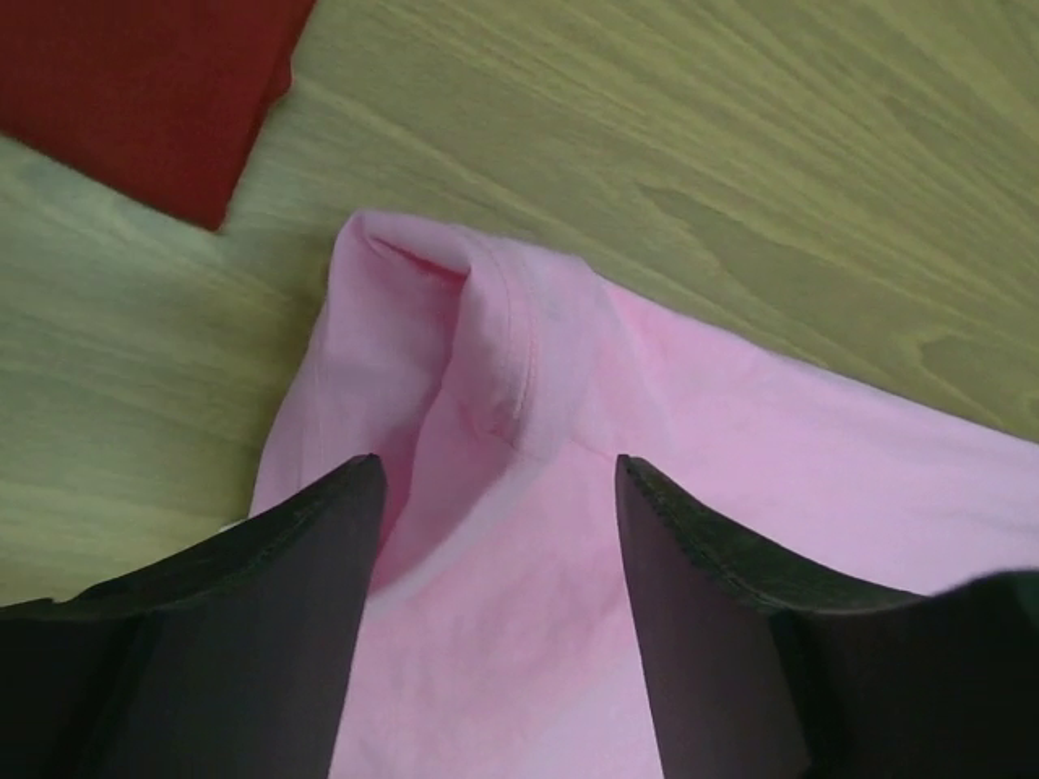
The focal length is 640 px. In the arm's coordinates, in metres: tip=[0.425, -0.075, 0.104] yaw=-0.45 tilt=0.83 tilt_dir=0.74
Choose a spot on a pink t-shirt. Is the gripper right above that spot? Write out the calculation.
Pink t-shirt: pixel (474, 357)
Where the gripper would land: (435, 426)
Error right in the image ~ 0.007 m
Error up in the image ~ 0.023 m
Image right, in the arm's axes = (cos(yaw), sin(yaw)) = (cos(-0.45), sin(-0.45)) = (0.900, -0.435)
Image up, in the arm's axes = (-sin(yaw), cos(yaw)) = (0.435, 0.900)
Move = error right * image right + error up * image up = 0.007 * (0.900, -0.435) + 0.023 * (0.435, 0.900) = (0.016, 0.018) m
Target = tip + move = (0.425, -0.075) + (0.016, 0.018) = (0.441, -0.057) m
Distance to move = sqrt(0.016**2 + 0.018**2) = 0.024 m
Lined up (within 0.02 m)? 0.024 >= 0.02, so no
